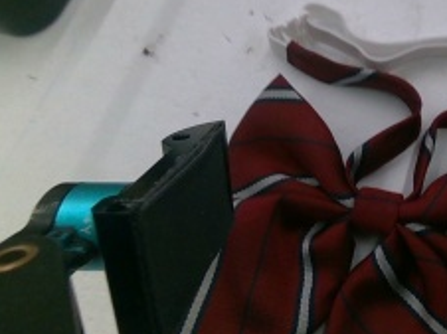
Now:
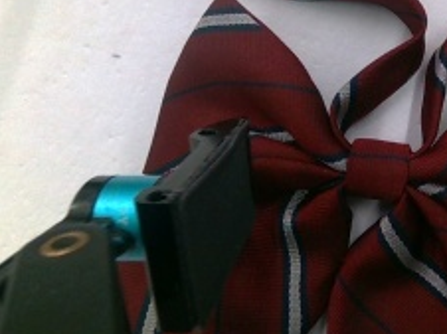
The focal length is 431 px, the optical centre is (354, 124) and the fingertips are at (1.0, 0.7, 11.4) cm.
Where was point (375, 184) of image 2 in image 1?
[373, 220]
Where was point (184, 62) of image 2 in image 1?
[245, 121]
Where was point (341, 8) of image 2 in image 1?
[362, 93]
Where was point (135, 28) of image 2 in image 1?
[212, 96]
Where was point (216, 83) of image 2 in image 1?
[266, 138]
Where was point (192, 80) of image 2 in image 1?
[249, 134]
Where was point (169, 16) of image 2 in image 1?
[238, 89]
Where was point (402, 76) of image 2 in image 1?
[402, 144]
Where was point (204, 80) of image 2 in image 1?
[258, 135]
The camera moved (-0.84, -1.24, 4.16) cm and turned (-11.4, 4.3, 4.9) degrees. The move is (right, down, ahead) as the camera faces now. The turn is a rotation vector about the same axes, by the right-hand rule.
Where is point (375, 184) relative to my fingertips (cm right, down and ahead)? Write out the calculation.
In image 1: (373, 220)
Lens distortion: small
With the camera's turn undone = (373, 220) rotated by (11.4, -4.3, -4.9) degrees = (345, 132)
Shift in y = 132 - 184 = -52 px
Pixels from centre = 132 - 124 = 8 px
Depth = (focal length × move down - pixels from centre × move ahead) / shift = (431 × (-1.24) - 8 × 4.16) / (-52) = (-534.44 - 33.28) / (-52) = -567.72 / (-52) = 10.9 cm
Right of the camera = (x - centre x) × depth / focal length = (375 - 354) × 10.9 / 431 = 0.5 cm
Down from the camera = (y - centre y) × depth / focal length = (184 - 124) × 10.9 / 431 = 1.5 cm
Offset = (right, down, depth) - fingertips = (0.5, 1.5, 10.9) - (1.0, 0.7, 11.4) = (-0.5, 0.8, -0.5) cm
If I closed now, would that point be between the fingertips? yes
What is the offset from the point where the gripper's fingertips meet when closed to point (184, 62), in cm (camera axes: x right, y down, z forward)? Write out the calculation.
In image 1: (245, 121)
Lens distortion: small
With the camera's turn undone = (245, 121) rotated by (11.4, -4.3, -4.9) degrees = (204, 44)
Shift in x = 204 - 184 = 20 px
Pixels from centre = 204 - 354 = -150 px
Depth = (focal length × move right - pixels from centre × move ahead) / shift = (431 × (-0.84) - (-150) × 4.16) / 20 = (-362.04 - (-624)) / 20 = 261.96 / 20 = 13.1 cm
Right of the camera = (x - centre x) × depth / focal length = (184 - 354) × 13.1 / 431 = -5.2 cm
Down from the camera = (y - centre y) × depth / focal length = (62 - 124) × 13.1 / 431 = -1.9 cm
Offset = (right, down, depth) - fingertips = (-5.2, -1.9, 13.1) - (1.0, 0.7, 11.4) = (-6.2, -2.6, 1.7) cm
If I closed now, would that point be between the fingertips? no
